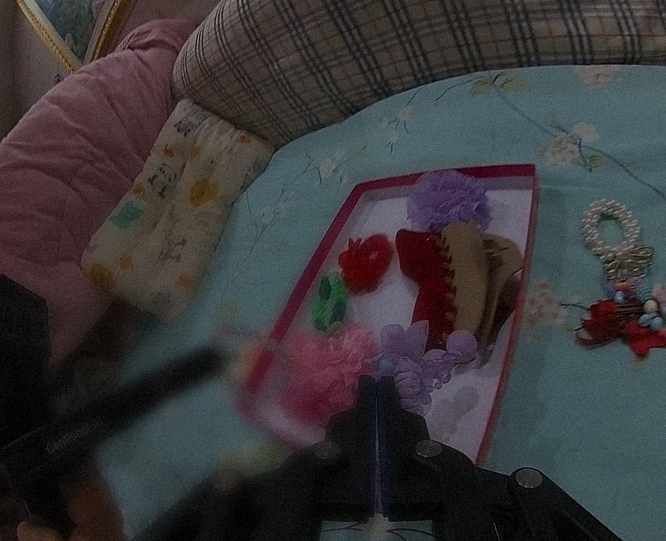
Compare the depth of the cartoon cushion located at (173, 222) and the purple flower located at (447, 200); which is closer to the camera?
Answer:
The purple flower
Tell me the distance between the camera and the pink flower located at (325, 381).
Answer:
22.2 centimetres
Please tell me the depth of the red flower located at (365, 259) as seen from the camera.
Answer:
30.7 centimetres
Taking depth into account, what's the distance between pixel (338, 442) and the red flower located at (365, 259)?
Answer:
23.4 centimetres
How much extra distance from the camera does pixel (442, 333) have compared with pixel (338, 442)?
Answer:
12.4 centimetres
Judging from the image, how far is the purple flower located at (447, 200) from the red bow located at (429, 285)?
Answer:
8.5 centimetres
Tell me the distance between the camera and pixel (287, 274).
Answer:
40.9 centimetres
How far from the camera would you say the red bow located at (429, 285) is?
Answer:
24.7 centimetres
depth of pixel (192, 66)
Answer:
55.4 centimetres
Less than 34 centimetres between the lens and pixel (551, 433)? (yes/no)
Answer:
Yes
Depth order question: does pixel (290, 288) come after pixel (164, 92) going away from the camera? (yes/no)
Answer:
No
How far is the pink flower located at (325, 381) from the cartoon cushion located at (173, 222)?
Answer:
54.2 centimetres
